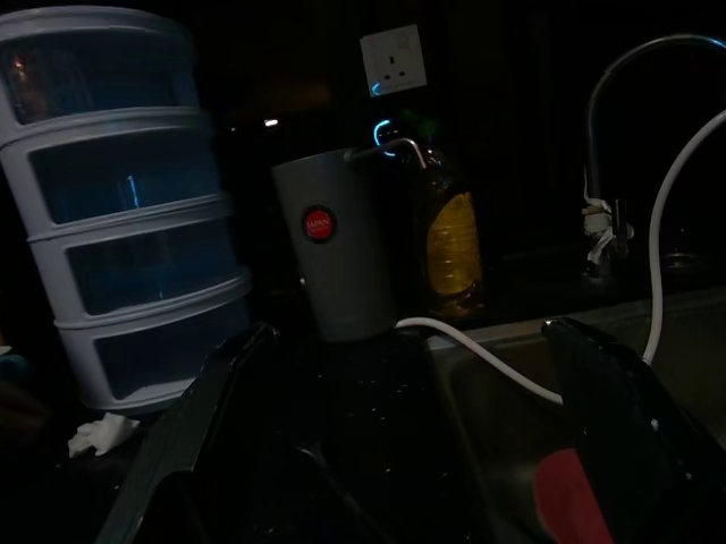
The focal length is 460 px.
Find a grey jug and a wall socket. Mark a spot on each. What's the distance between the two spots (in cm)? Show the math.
Grey jug: pixel (335, 243), depth ≈ 55.2 cm
Wall socket: pixel (395, 60), depth ≈ 61.4 cm
Offset across the image ≈ 25.8 cm
Depth offset = 61.4 - 55.2 = 6.2 cm
Distance = sqrt(offset across the image^2 + depth offset^2) = sqrt(25.8^2 + 6.2^2) = 26.5 cm
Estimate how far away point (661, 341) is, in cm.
57.4
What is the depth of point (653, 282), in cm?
57.1
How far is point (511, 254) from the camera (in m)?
0.672
